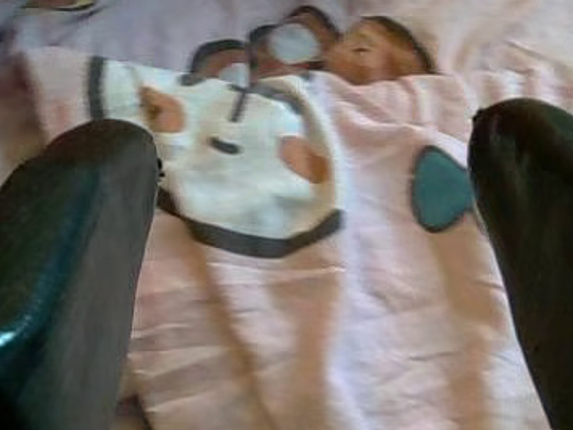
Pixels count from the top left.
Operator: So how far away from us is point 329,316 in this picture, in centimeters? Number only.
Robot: 31.6
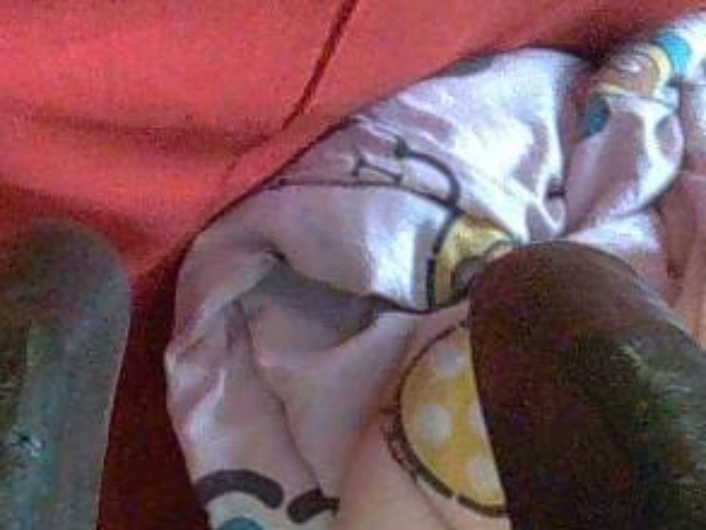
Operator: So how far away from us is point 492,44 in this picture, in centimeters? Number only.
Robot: 45.4
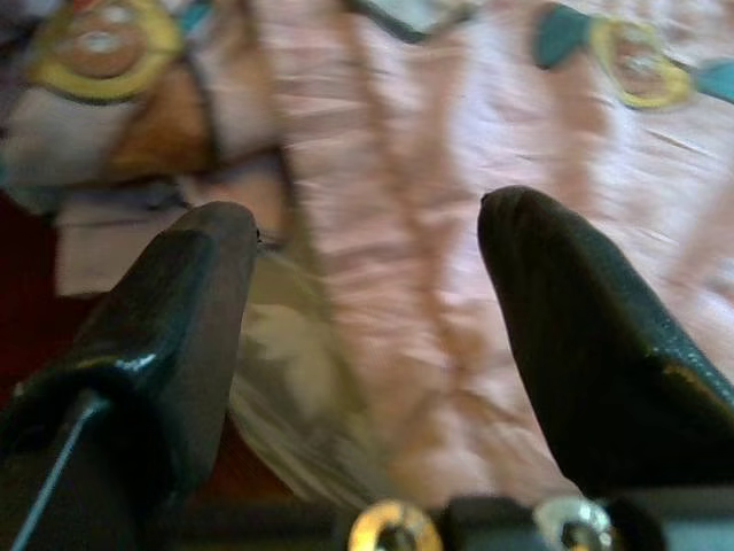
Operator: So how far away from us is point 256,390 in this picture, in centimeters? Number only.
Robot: 29.9
